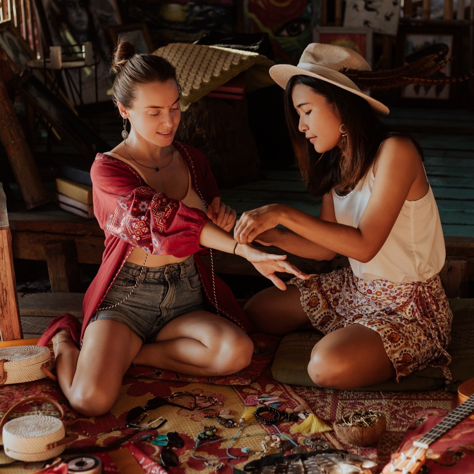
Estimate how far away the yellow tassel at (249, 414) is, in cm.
234.8
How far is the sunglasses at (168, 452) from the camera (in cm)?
216.8
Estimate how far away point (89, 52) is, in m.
5.727
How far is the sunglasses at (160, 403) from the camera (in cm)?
241.8
